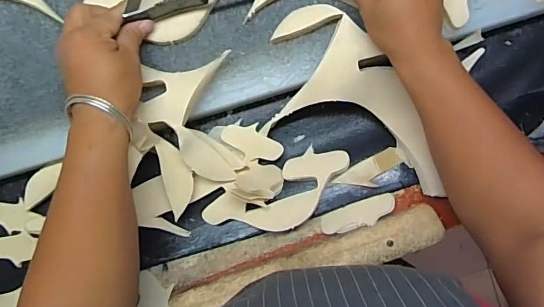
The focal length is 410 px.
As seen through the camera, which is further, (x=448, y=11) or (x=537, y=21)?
(x=537, y=21)

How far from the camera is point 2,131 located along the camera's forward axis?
447mm

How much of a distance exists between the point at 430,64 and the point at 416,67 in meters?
0.01

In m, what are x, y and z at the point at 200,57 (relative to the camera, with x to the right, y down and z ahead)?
(-0.077, -0.103, 0.450)

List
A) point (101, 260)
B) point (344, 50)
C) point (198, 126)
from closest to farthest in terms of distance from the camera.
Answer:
point (101, 260)
point (344, 50)
point (198, 126)

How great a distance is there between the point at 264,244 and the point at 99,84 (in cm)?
23.6

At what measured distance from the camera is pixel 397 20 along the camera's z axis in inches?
15.20

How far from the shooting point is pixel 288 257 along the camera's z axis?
43.0 centimetres

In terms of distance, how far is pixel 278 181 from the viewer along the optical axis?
18.05 inches

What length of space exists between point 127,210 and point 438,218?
0.32m

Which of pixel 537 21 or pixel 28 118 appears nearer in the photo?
pixel 28 118

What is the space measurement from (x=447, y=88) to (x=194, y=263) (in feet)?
1.04

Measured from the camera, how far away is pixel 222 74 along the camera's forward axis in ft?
1.47

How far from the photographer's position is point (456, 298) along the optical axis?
266mm

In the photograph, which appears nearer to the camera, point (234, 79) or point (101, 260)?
point (101, 260)

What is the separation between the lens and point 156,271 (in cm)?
46.2

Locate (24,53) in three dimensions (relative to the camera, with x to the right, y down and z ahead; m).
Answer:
(-0.264, -0.106, 0.452)

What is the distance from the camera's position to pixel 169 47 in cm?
44.8

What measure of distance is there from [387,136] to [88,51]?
31.9 centimetres

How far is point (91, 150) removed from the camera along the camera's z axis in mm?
367

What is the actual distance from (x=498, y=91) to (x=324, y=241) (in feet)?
0.88

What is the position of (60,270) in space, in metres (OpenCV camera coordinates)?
(-0.177, 0.098, 0.349)

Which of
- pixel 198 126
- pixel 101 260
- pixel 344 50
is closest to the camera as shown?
pixel 101 260
